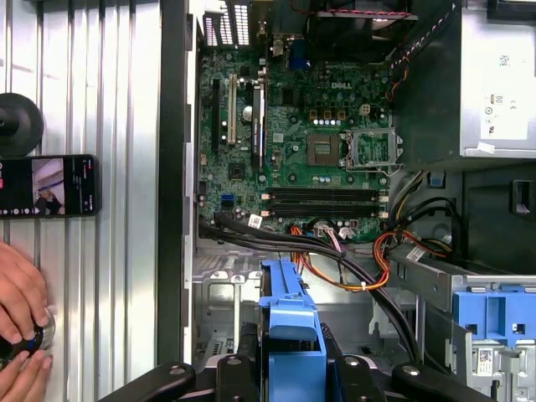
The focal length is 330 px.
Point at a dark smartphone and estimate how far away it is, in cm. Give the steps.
Pixel: (46, 187)
Endpoints: (48, 156), (50, 215)
Apparent span = √((50 - 48)² + (215 - 156)²) = 59 px
Real span ≈ 7.6 cm
Distance = focal length · real span / apparent span = 330 · 7.6 / 59 = 42.5 cm
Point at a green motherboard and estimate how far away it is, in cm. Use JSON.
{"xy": [310, 151], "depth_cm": 42.5}
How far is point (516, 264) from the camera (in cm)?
34.5
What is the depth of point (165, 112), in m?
0.266
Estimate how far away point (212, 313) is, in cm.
43.8
